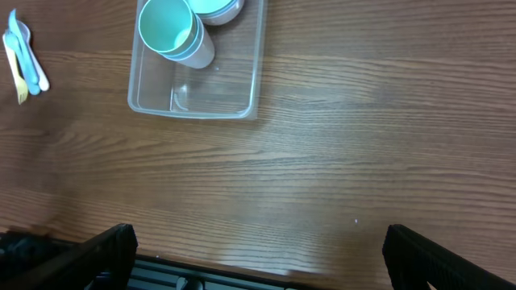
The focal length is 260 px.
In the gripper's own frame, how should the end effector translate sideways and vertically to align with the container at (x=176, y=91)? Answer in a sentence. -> To center the container at (x=176, y=91) on the tool axis, the gripper moves 14.5 centimeters to the left and 3.7 centimeters down.
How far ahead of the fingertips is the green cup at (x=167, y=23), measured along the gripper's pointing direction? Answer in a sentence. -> To be level with the green cup at (x=167, y=23), the gripper must still advance 33.9 centimeters.
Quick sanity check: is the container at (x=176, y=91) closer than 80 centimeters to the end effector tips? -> yes
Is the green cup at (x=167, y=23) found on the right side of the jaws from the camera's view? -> no
